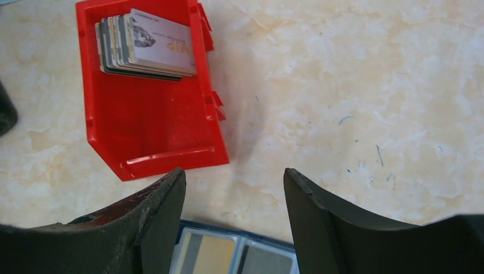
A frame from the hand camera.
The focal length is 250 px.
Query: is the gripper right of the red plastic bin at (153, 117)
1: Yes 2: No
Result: 1
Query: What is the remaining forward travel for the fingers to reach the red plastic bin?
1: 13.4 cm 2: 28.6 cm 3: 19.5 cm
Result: 1
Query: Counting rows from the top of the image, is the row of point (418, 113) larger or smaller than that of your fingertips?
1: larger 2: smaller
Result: 2
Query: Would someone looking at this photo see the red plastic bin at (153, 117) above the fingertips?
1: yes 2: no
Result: 1
